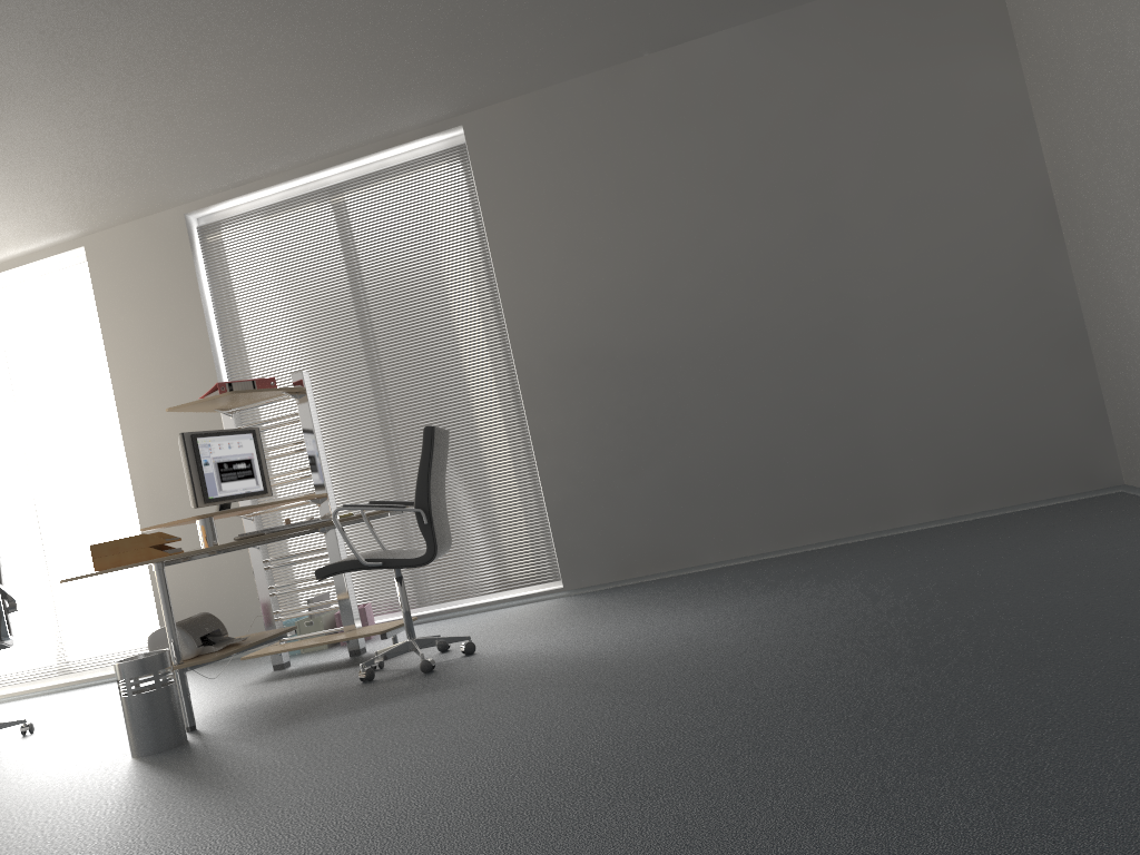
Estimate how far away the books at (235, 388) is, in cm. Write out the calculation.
Edges: (202, 395), (277, 385)
Physical span ≈ 40.3 cm
Span in the image = √((277 − 202)² + (395 − 385)²) = 76 px
Focal length ≈ 990 px
Depth = focal length × physical span / span in the image = 990 × 40.3 / 76 = 525.0 cm
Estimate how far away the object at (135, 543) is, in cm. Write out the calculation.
Edges: (90, 549), (181, 539)
Physical span ≈ 39.8 cm
Span in the image = √((181 − 90)² + (549 − 539)²) = 92 px
Depth = focal length × physical span / span in the image = 990 × 39.8 / 92 = 428.3 cm
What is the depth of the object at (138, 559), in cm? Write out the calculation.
Edges: (91, 554), (184, 552)
Physical span ≈ 40.5 cm
Span in the image = √((184 − 91)² + (554 − 552)²) = 93 px
Depth = focal length × physical span / span in the image = 990 × 40.5 / 93 = 431.1 cm
